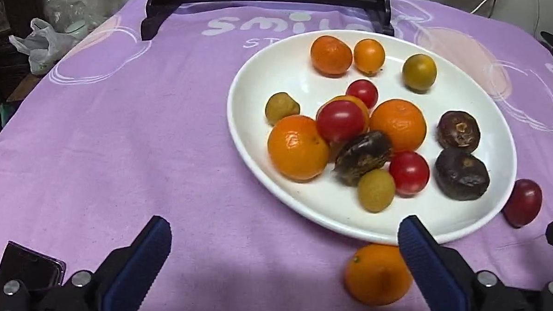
(1) Would the small red tomato at (409, 169) be in the half of this photo touching the neighbouring image if the neighbour went on the right?
Solution: yes
(2) Would the right arm have the shorter reach to the plastic bag at (54, 41), if arms stood at the photo's left and right edges?
Solution: no
